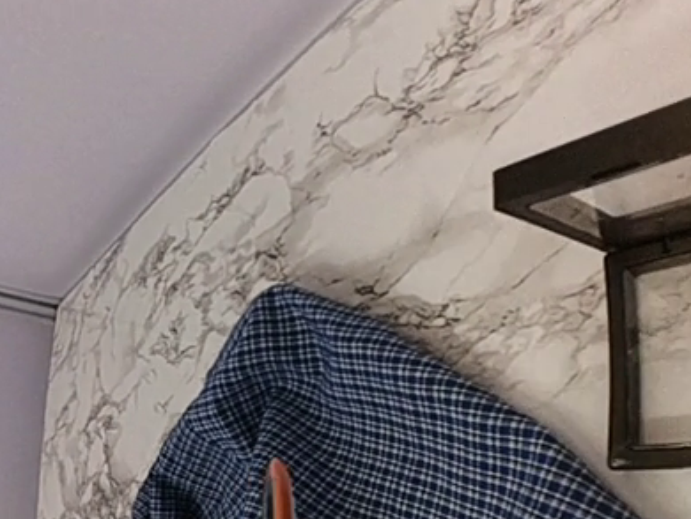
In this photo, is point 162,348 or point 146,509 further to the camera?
point 162,348

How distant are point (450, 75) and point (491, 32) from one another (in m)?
0.029

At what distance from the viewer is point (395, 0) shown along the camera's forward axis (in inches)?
13.29

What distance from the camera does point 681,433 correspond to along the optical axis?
160mm

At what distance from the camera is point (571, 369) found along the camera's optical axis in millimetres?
201

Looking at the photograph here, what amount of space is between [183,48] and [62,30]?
9.4 centimetres

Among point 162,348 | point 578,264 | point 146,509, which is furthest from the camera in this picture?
point 162,348

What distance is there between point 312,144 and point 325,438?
0.587 ft

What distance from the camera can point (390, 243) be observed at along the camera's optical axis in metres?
0.293

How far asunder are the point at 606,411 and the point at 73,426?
0.626 meters

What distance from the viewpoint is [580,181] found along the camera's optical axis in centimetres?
13.2

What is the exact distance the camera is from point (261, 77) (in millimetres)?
454

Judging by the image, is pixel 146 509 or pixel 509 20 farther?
pixel 146 509

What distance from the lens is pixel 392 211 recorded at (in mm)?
297

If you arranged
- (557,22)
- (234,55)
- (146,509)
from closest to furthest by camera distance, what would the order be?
(557,22), (146,509), (234,55)

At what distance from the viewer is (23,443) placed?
0.805 meters

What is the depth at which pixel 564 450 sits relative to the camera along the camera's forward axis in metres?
0.183

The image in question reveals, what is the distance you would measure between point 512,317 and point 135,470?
1.228 feet

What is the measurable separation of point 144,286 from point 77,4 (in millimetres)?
272

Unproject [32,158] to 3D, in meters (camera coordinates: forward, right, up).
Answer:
(0.548, -0.308, 0.104)

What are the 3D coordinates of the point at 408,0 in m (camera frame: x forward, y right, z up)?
(0.326, 0.038, 0.146)

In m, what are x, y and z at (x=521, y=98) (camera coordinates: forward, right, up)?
(0.247, 0.075, 0.068)

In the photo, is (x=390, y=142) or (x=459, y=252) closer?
(x=459, y=252)
